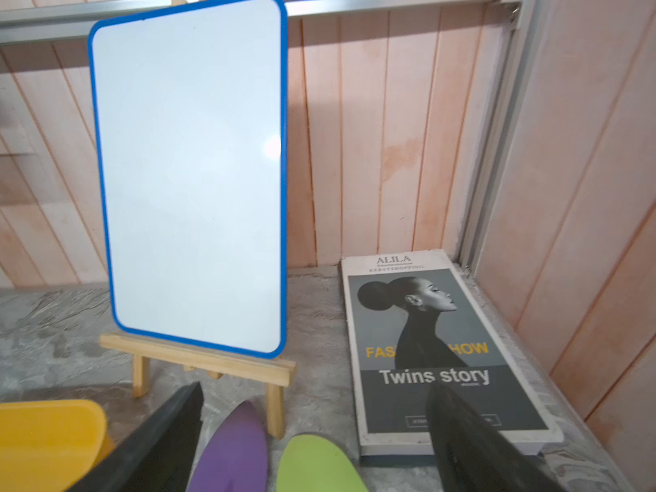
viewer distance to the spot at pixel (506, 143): 42.0 cm.
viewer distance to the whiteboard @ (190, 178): 26.1 cm.
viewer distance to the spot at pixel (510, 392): 27.7 cm.
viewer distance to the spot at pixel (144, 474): 6.4 cm.
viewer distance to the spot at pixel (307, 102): 40.3 cm.
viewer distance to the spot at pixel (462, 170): 46.2 cm.
